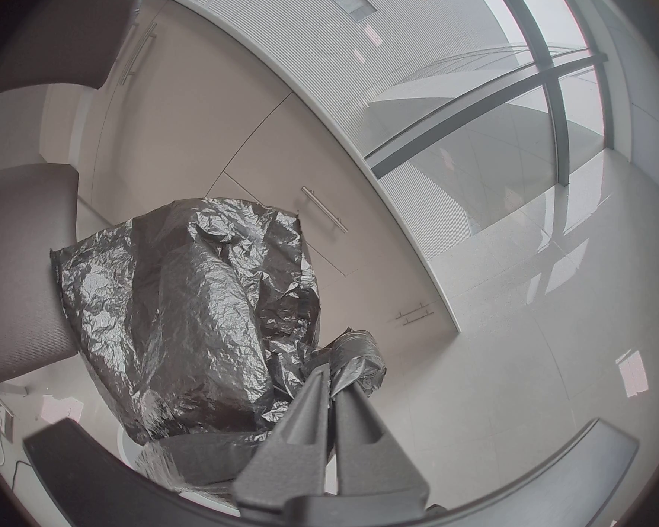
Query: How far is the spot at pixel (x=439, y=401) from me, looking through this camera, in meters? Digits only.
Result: 0.769
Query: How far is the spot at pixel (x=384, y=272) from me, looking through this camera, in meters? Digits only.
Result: 0.595
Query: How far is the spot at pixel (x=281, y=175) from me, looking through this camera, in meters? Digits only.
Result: 0.389
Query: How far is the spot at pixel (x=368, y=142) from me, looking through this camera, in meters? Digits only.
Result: 0.808
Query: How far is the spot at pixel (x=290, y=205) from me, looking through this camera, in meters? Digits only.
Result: 0.439
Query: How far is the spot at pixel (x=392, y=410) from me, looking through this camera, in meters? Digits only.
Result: 0.897
